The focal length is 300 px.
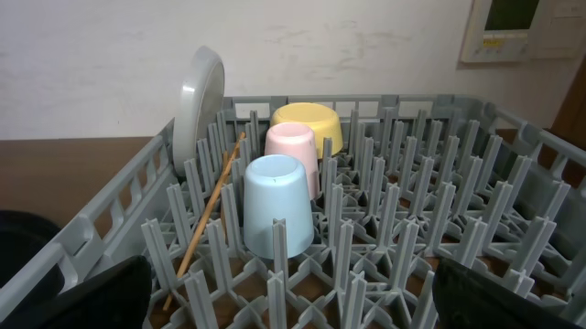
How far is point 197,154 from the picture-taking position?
378 millimetres

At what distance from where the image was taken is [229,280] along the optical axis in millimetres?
270

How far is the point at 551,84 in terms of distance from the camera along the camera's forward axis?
0.604 m

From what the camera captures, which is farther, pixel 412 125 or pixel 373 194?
pixel 412 125

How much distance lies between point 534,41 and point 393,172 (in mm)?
401

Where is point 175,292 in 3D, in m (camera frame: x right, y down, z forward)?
(-0.105, 0.118, 0.269)

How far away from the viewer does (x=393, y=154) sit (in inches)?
17.65

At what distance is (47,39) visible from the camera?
540mm

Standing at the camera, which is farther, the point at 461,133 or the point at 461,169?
the point at 461,133

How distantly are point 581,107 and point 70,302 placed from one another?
0.826 meters

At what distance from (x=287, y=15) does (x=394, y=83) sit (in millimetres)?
247

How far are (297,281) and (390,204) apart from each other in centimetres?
11.9

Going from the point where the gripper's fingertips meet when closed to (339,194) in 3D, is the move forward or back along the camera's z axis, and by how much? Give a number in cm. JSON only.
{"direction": "forward", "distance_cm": 19.1}

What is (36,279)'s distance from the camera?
19.2cm

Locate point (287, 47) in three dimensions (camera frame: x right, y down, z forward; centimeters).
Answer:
(-0.5, -21.9, 55.6)

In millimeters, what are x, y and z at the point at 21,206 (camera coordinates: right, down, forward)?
(-387, 61, 423)

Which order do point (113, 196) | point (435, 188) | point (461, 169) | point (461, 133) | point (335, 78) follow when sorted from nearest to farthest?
1. point (113, 196)
2. point (435, 188)
3. point (461, 169)
4. point (461, 133)
5. point (335, 78)

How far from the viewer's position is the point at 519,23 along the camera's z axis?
54.0cm

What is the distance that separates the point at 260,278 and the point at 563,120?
721 mm

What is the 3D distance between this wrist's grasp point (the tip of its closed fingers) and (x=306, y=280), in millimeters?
216

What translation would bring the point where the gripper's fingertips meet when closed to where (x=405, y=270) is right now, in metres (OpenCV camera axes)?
(0.100, 0.059, 0.163)

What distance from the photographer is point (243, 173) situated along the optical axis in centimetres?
34.0

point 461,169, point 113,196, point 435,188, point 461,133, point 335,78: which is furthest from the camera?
point 335,78

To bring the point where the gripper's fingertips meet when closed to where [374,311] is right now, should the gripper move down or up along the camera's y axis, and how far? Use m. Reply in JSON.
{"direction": "down", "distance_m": 0.088}

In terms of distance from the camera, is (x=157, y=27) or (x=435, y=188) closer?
(x=435, y=188)

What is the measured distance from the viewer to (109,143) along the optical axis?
0.601 m

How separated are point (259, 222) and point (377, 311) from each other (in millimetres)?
126
